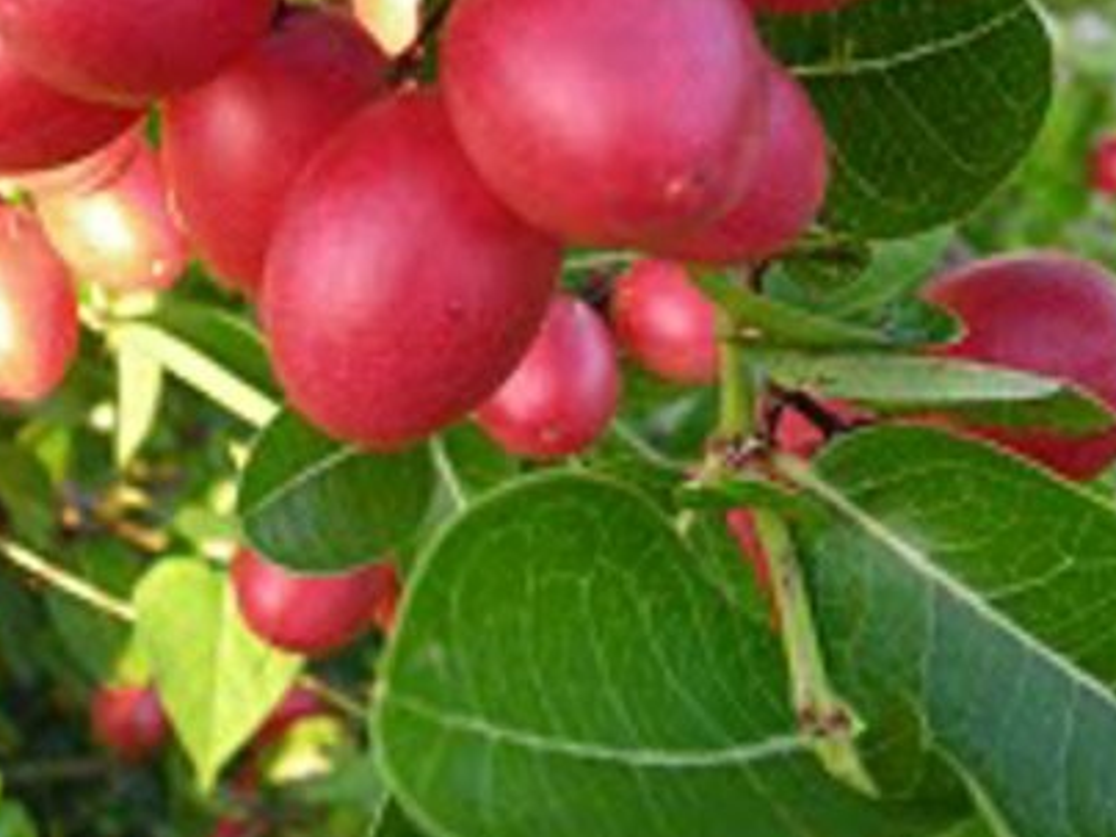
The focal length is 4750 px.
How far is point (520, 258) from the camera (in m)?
0.28
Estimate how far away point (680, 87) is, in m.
0.26
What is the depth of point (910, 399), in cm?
30.2
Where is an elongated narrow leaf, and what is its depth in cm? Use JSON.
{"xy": [1106, 694], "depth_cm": 30.0}
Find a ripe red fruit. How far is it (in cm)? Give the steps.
Pixel: (399, 280)
Edges: (385, 443), (415, 95)
Span in pixels = sqrt((415 - 385)^2 + (443 - 95)^2) = 349 px
Actual span ≈ 2.0 cm
Depth = focal length * actual span / span in pixels = 4750 * 2.0 / 349 = 27.2 cm
